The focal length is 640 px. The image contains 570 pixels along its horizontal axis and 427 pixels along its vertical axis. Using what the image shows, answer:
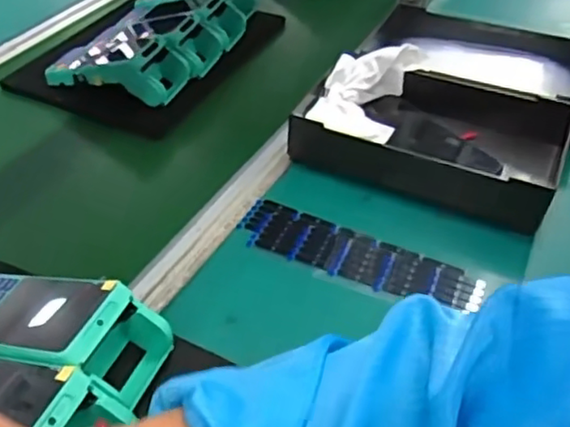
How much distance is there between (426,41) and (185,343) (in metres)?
0.561

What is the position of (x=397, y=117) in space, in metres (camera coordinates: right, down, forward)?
(0.130, -0.113, 0.773)

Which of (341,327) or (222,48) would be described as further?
(222,48)

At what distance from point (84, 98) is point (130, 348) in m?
0.390

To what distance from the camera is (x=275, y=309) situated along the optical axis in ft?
1.743

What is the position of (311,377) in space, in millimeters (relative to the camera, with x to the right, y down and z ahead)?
(13, 84, 333)

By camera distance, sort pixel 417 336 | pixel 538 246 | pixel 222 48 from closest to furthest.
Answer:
1. pixel 417 336
2. pixel 538 246
3. pixel 222 48

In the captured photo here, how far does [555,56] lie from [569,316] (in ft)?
2.094

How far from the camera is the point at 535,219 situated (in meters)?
0.614

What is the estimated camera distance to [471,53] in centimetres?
82.9

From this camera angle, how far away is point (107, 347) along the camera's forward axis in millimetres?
472

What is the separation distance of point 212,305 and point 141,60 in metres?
0.343

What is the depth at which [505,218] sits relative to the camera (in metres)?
0.623

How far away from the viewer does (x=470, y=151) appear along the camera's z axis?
2.218ft

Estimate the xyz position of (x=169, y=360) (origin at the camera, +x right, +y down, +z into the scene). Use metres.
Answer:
(-0.088, 0.112, 0.480)

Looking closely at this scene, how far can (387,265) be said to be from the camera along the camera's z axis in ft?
1.859

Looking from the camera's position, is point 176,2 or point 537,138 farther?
point 176,2

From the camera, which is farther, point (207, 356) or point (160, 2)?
point (160, 2)

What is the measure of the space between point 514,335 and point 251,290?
286 mm

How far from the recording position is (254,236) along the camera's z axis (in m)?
0.590

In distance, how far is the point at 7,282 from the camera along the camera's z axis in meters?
0.491

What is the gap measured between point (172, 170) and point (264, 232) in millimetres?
204

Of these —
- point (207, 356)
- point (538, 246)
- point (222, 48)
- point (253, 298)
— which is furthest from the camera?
point (222, 48)
